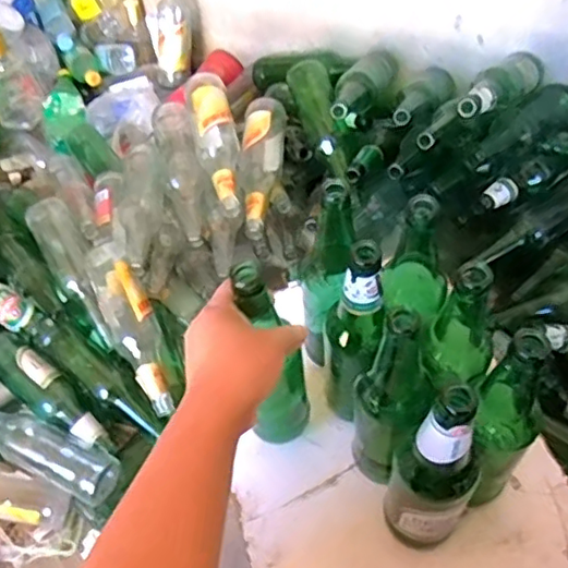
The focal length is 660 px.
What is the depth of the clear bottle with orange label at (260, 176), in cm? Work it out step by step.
Opposite edges: (266, 96), (254, 239)
Actual size ≈ 22.9 cm
Size in pixels = √((266 − 254)² + (239 − 96)²) = 144 px
Distance = focal length × actual size ÷ size in pixels = 660 × 22.9 ÷ 144 = 105.0 cm
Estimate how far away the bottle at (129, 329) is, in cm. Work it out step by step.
Opposite edges: (95, 241), (170, 416)
Actual size ≈ 27.5 cm
Size in pixels = √((170 − 95)² + (416 − 241)²) = 190 px
Distance = focal length × actual size ÷ size in pixels = 660 × 27.5 ÷ 190 = 95.5 cm
